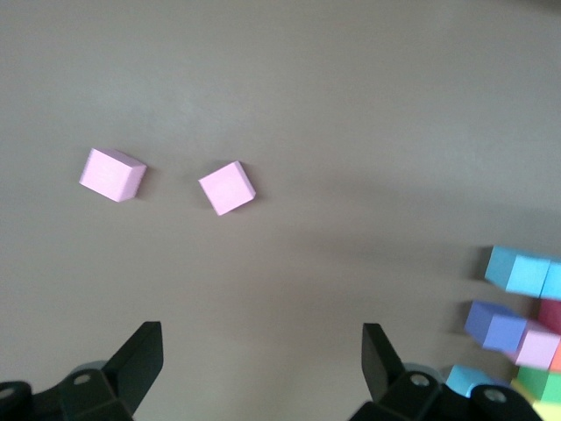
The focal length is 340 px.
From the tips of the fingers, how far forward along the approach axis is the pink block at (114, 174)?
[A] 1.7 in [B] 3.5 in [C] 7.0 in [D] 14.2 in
D
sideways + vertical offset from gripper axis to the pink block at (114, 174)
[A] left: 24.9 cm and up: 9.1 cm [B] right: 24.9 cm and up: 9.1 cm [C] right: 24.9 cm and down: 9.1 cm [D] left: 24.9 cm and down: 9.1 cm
A
